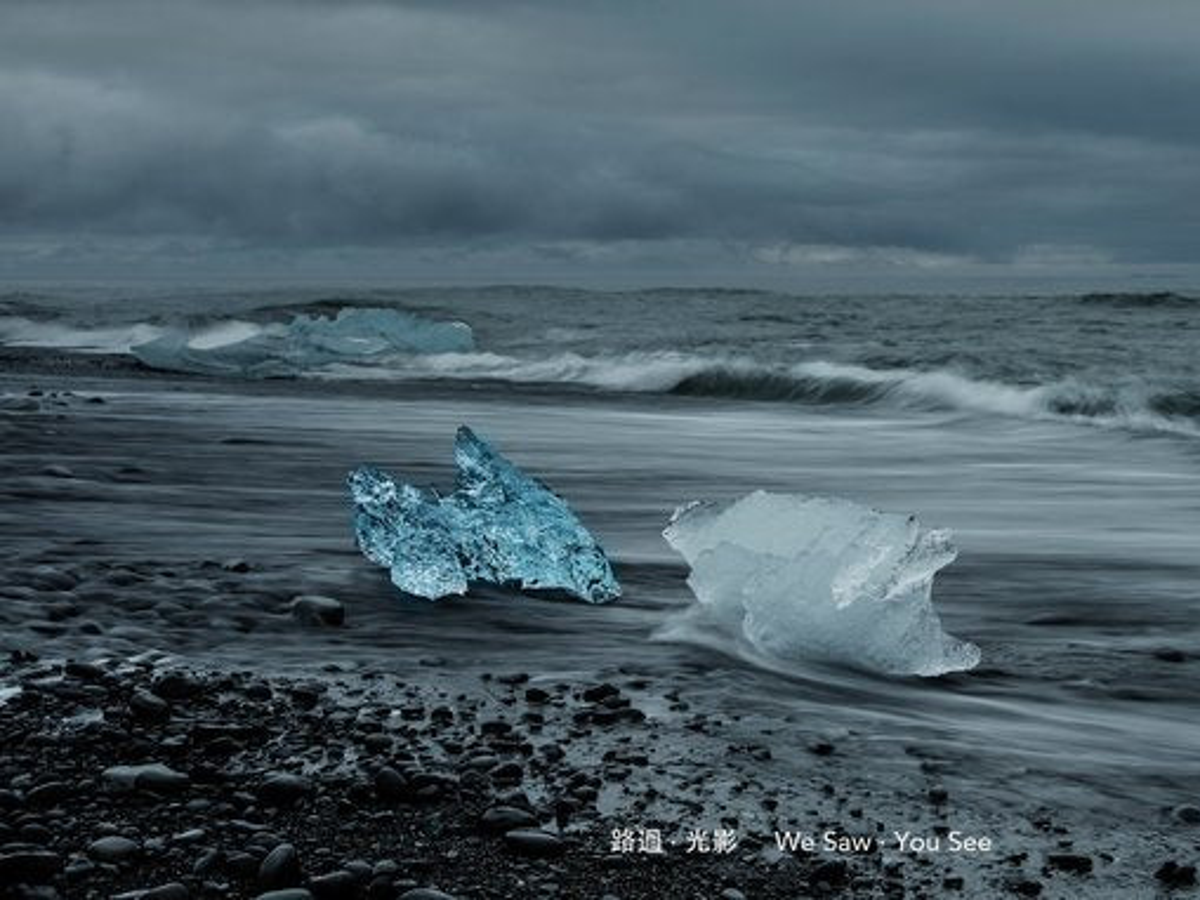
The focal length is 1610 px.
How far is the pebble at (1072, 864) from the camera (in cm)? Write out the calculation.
Opposite edges: (1045, 860), (1094, 867)
Physical span ≈ 10.6 cm
Span in the image = √((1094 − 1045)² + (867 − 860)²) = 49 px
Depth = focal length × physical span / span in the image = 1610 × 10.6 / 49 = 348.3 cm
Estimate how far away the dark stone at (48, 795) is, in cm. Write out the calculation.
Opposite edges: (24, 797), (70, 790)
Physical span ≈ 9.9 cm
Span in the image = √((70 − 24)² + (797 − 790)²) = 47 px
Depth = focal length × physical span / span in the image = 1610 × 9.9 / 47 = 339.1 cm
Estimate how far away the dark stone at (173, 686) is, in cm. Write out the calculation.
Opposite edges: (150, 686), (203, 686)
Physical span ≈ 14.2 cm
Span in the image = 203 − 150 = 53 px
Depth = focal length × physical span / span in the image = 1610 × 14.2 / 53 = 431.4 cm
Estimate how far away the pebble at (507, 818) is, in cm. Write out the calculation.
Opposite edges: (478, 826), (532, 815)
Physical span ≈ 11.8 cm
Span in the image = √((532 − 478)² + (826 − 815)²) = 55 px
Depth = focal length × physical span / span in the image = 1610 × 11.8 / 55 = 345.4 cm
